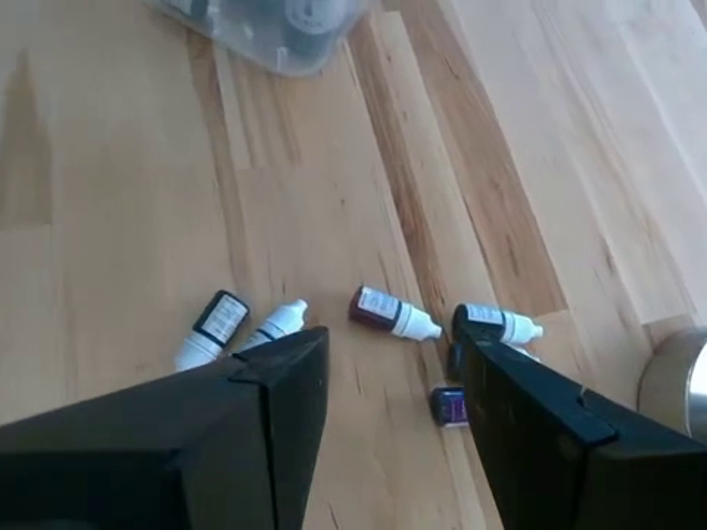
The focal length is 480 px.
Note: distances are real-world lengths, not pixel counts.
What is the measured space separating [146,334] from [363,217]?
131mm

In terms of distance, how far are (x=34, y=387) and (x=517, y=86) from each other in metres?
0.340

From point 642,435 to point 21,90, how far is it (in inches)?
12.83

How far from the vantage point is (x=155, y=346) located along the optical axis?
0.764 ft

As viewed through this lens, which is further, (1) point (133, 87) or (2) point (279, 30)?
(2) point (279, 30)

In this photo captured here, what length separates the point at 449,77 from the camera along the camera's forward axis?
0.326m

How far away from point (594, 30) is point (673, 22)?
8.1cm

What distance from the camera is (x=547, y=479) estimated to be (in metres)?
0.068

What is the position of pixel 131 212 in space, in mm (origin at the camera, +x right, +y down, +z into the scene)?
(-118, -28, 254)

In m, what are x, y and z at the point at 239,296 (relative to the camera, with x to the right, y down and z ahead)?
(-0.059, 0.017, 0.249)

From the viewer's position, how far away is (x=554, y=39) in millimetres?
358

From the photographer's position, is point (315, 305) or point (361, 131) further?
point (361, 131)

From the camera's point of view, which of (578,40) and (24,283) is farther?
(578,40)

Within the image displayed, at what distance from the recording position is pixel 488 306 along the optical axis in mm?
255

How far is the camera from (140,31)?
0.294m

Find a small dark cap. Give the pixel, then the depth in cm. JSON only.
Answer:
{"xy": [448, 405], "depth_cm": 23.3}

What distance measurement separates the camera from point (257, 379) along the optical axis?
0.231ft

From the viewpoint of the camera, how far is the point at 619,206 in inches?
12.42
